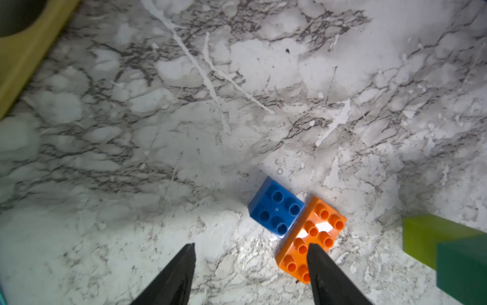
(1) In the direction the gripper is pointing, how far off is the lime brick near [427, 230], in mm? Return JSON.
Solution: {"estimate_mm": 37}
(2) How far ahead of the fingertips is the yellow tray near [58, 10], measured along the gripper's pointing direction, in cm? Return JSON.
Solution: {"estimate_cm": 7.5}
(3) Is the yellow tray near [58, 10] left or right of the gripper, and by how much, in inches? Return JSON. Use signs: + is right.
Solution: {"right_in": -4.8}
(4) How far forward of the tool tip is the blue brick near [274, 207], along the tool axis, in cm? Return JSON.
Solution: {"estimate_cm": 3.4}
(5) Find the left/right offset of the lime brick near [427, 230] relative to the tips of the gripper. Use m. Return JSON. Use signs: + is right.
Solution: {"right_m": 0.147}
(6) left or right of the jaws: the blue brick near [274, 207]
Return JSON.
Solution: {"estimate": "right"}
